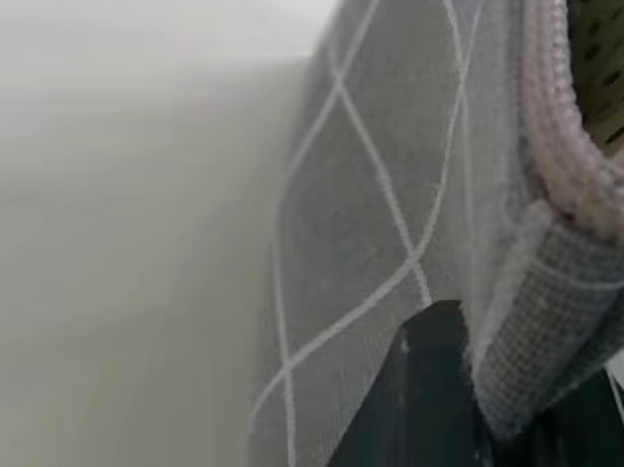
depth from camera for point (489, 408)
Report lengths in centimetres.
6.5 cm
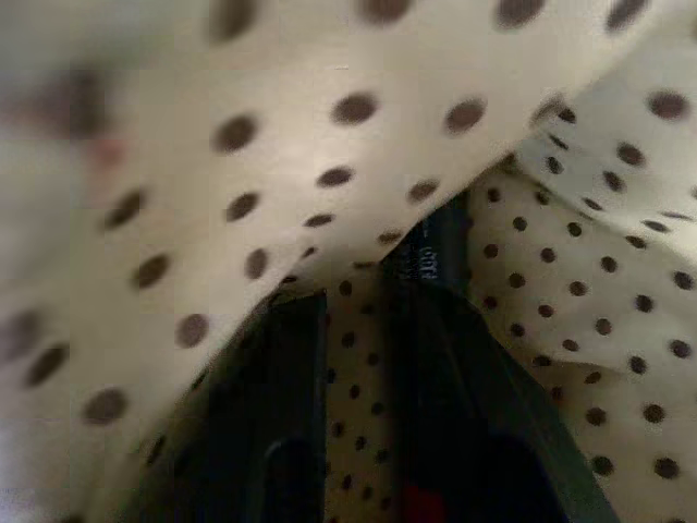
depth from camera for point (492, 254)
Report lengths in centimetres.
9.5 cm
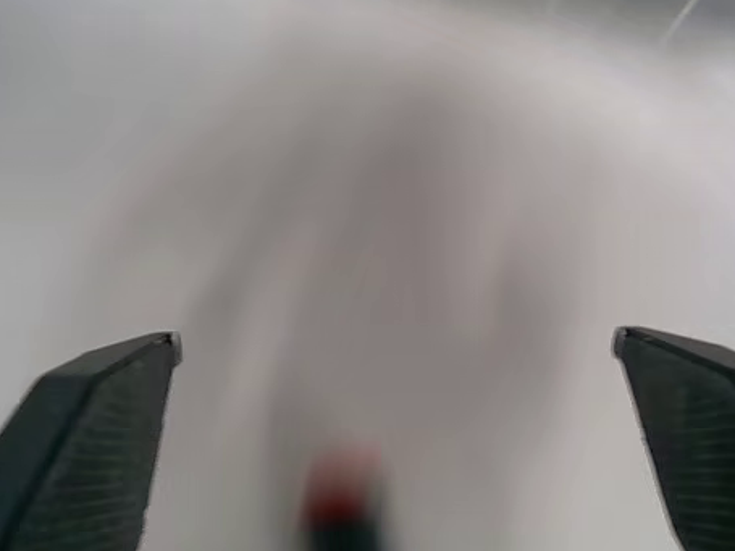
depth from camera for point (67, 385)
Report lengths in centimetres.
7.3 cm
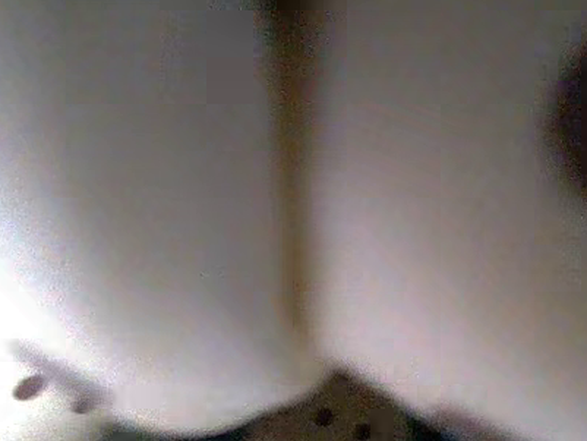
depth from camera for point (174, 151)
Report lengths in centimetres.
6.1 cm
